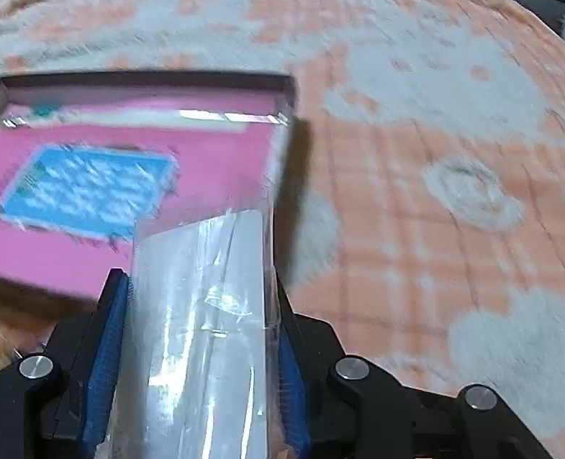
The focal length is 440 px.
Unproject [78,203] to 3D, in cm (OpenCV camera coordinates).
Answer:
(-14.2, -1.7, 28.5)

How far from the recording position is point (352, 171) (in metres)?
0.31

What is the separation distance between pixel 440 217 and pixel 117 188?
22.2 centimetres

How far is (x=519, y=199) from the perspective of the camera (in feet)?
0.94

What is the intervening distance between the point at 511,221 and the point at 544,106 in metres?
0.18

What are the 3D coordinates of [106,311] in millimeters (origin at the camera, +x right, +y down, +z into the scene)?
(-40, 20, 96)

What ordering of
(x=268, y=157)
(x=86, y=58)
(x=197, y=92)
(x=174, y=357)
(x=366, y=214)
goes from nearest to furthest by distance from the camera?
(x=174, y=357), (x=366, y=214), (x=268, y=157), (x=197, y=92), (x=86, y=58)

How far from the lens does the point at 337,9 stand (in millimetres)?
556

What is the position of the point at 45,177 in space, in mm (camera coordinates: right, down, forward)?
(-180, -38, 302)

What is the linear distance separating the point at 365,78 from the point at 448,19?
0.762 feet

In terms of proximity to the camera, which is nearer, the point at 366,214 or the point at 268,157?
the point at 366,214

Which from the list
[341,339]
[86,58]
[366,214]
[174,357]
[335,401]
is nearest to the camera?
[335,401]

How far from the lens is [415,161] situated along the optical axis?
0.32 m

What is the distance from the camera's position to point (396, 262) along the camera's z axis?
0.25m

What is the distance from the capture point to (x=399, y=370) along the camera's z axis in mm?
209

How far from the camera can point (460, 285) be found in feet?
0.79

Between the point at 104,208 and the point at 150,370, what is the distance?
0.679 feet

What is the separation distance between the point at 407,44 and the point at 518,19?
0.22 metres

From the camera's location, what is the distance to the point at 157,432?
9.5 centimetres

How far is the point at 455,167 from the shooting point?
310 mm

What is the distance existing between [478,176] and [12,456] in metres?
0.32

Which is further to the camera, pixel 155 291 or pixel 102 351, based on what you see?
pixel 155 291

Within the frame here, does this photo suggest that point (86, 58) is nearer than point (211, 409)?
No
